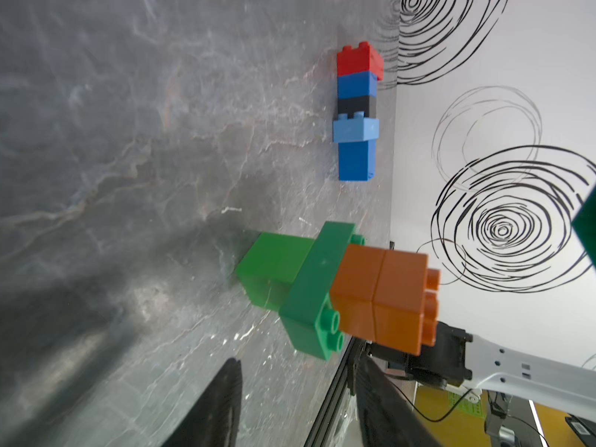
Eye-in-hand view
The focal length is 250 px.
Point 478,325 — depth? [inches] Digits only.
25.8
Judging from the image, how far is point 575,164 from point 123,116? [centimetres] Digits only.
72.5
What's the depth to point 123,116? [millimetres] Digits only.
86
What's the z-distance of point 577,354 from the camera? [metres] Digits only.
0.575
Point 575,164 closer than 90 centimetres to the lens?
yes
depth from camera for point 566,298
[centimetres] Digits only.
55.4
